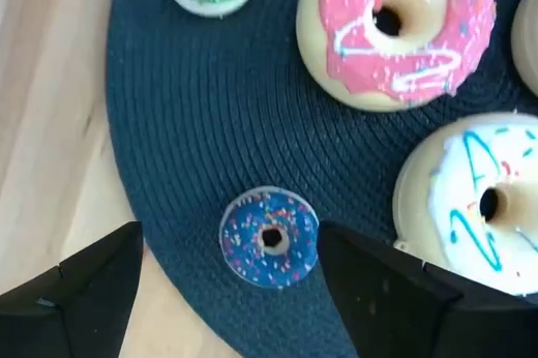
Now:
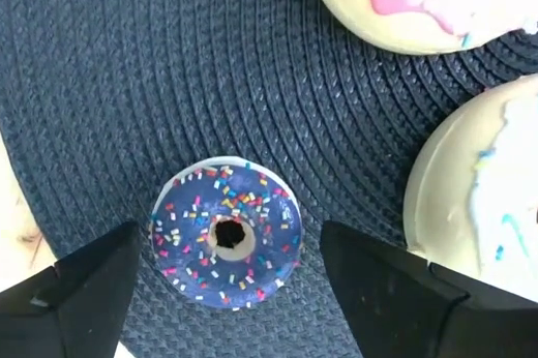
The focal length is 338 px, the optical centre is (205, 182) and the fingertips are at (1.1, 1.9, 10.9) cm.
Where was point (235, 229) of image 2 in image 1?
[275, 234]
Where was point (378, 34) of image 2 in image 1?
[354, 102]
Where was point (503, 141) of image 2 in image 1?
[444, 163]
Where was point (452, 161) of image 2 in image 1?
[415, 180]
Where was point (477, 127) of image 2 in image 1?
[429, 154]
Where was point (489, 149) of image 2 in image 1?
[436, 170]
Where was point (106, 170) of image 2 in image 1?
[187, 201]
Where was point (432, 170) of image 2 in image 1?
[404, 186]
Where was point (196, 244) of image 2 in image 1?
[250, 244]
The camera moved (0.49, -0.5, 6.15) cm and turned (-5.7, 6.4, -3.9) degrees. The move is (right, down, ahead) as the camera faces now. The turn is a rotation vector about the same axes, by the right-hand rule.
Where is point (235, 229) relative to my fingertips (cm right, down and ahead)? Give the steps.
Match in image 1: (275, 234)
Lens distortion: small
Without the rotation = (275, 234) rotated by (5.7, -6.4, 3.9) degrees = (233, 203)
Disparity in y = 203 - 229 = -26 px
Pixels from centre = 203 - 182 = 21 px
Depth = (focal length * move down - pixels from centre * move ahead) / disparity = (338 * (-0.5) - 21 * 6.15) / (-26) = (-169 - 129.15) / (-26) = -298.15 / (-26) = 11.5 cm
Right of the camera = (x - centre x) * depth / focal length = (235 - 205) * 11.5 / 338 = 1.0 cm
Down from the camera = (y - centre y) * depth / focal length = (229 - 182) * 11.5 / 338 = 1.6 cm
From the fingertips = (right, down, depth) - fingertips = (1.0, 1.6, 11.5) - (1.1, 1.9, 10.9) = (-0.1, -0.3, 0.6) cm
If I closed now, would that point be between the fingertips? maybe
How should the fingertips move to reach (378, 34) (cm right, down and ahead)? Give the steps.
Match in image 1: (354, 102)
Lens distortion: small
Without the rotation = (354, 102) rotated by (5.7, -6.4, 3.9) degrees = (320, 79)
Disparity in x = 320 - 378 = -58 px
Pixels from centre = 320 - 205 = 115 px
Depth = (focal length * move right - pixels from centre * move ahead) / disparity = (338 * 0.49 - 115 * 6.15) / (-58) = (165.62 - 707.25) / (-58) = -541.63 / (-58) = 9.3 cm
Right of the camera = (x - centre x) * depth / focal length = (378 - 205) * 9.3 / 338 = 4.8 cm
Down from the camera = (y - centre y) * depth / focal length = (34 - 182) * 9.3 / 338 = -4.1 cm
From the fingertips = (right, down, depth) - fingertips = (4.8, -4.1, 9.3) - (1.1, 1.9, 10.9) = (3.7, -6.0, -1.6) cm
If I closed now, would that point be between the fingertips? no
